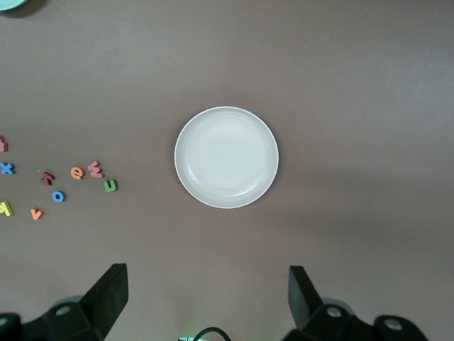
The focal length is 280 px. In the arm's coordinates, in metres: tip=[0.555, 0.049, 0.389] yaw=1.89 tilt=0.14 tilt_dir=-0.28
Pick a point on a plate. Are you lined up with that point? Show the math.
Plate: at (225, 148)
Spot straight below the gripper: (236, 156)
Offset right in the picture ≈ -0.022 m
Offset up in the picture ≈ 0.017 m
Picture right, in the arm's axes = (cos(yaw), sin(yaw)) = (cos(1.89), sin(1.89)) = (-0.314, 0.949)
Picture up, in the arm's axes = (-sin(yaw), cos(yaw)) = (-0.949, -0.314)
Move = offset right × picture right + offset up × picture up = -0.022 × (-0.314, 0.949) + 0.017 × (-0.949, -0.314) = (-0.009, -0.026) m
Goal = tip + move = (0.555, 0.049) + (-0.009, -0.026) = (0.546, 0.023) m
Distance to move = √((-0.009)² + (-0.026)²) = 0.028 m
Lined up (within 0.02 m)? 0.028 ≥ 0.02, so no
